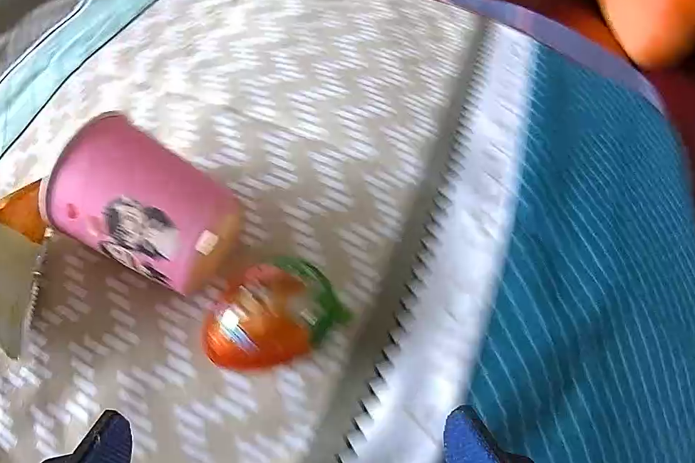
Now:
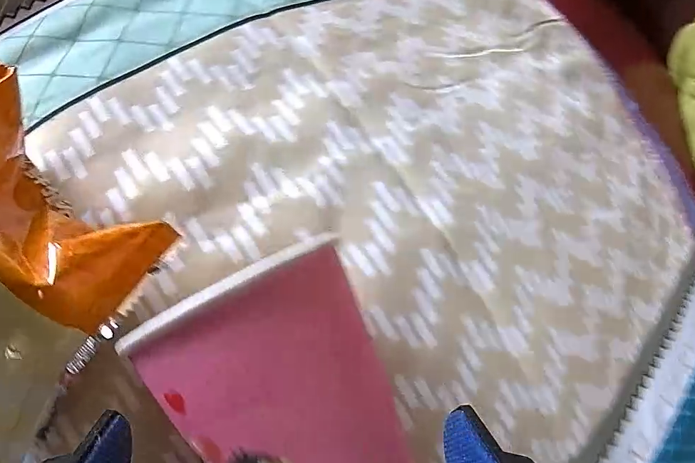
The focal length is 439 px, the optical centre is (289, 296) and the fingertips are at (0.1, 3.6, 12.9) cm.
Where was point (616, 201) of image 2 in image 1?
[367, 25]
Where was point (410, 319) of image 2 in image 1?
[223, 152]
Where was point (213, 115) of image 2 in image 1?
[70, 127]
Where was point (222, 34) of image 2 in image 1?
[59, 90]
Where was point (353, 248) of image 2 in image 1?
[168, 140]
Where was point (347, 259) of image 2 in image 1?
[166, 145]
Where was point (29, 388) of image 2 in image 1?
[17, 285]
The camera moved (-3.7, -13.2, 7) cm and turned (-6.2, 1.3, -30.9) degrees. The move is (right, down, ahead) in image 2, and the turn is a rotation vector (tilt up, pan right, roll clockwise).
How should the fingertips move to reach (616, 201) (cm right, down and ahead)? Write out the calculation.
Same point in image 1: (367, 25)
Lens distortion: too large to triangulate
Estimated depth ~ 21.9 cm
Right of the camera ~ 21.1 cm
Down from the camera ~ -6.1 cm
From the fingertips = (right, down, depth) - fingertips = (21.1, -6.1, 21.9) - (0.1, 3.6, 12.9) = (21.0, -9.7, 9.0) cm
Between the fingers? no
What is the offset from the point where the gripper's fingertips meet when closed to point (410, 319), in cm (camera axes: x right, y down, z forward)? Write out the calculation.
Same point in image 1: (223, 152)
Lens distortion: small
Without the rotation = (223, 152) rotated by (6.2, -1.3, 30.9) degrees = (310, 82)
Parallax in y = 82 - 319 = -237 px
Pixels from centre = 82 - 296 = -214 px
Depth = (focal length * move down - pixels from centre * move ahead) / parallax = (439 * (-13.2) - (-214) * 7) / (-237) = (-5794.8 - (-1498)) / (-237) = -4296.8 / (-237) = 18.1 cm
Right of the camera ~ 5.2 cm
Down from the camera ~ 1.0 cm
From the fingertips = (right, down, depth) - fingertips = (5.2, 1.0, 18.1) - (0.1, 3.6, 12.9) = (5.1, -2.6, 5.2) cm
Between the fingers? no
